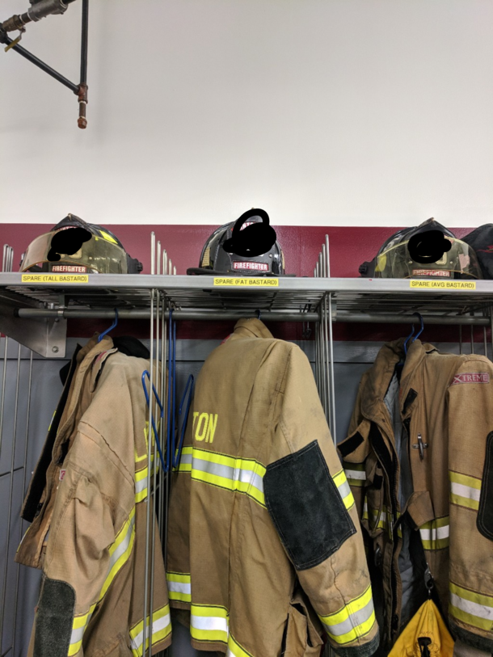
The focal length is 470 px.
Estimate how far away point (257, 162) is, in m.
1.477
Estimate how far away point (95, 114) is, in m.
1.490
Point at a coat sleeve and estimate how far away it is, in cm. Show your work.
Pixel: (319, 515)
Endpoints: (292, 345), (353, 655)
Size in pixels = √((353 - 292)² + (655 - 345)²) = 316 px
True size ≈ 57.4 cm
Depth = focal length · true size / size in pixels = 470 · 57.4 / 316 = 85.4 cm
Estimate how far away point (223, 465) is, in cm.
96.0
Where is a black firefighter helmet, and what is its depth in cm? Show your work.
Pixel: (84, 256)
Endpoints: (26, 250), (141, 263)
Size in pixels = √((141 - 26)² + (263 - 250)²) = 116 px
True size ≈ 27.0 cm
Depth = focal length · true size / size in pixels = 470 · 27.0 / 116 = 109.4 cm
